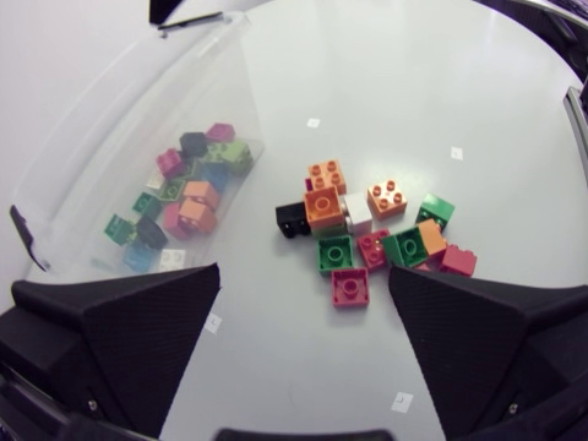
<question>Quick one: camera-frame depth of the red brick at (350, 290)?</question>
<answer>24 cm</answer>
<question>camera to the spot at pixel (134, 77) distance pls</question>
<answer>28 cm</answer>
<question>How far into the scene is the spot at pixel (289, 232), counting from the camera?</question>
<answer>28 cm</answer>
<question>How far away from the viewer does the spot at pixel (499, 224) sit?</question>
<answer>24 cm</answer>
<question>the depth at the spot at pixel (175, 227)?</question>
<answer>24 cm</answer>
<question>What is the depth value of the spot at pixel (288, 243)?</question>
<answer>29 cm</answer>
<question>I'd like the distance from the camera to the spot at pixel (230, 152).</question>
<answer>29 cm</answer>
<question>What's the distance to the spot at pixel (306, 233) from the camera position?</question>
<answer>29 cm</answer>
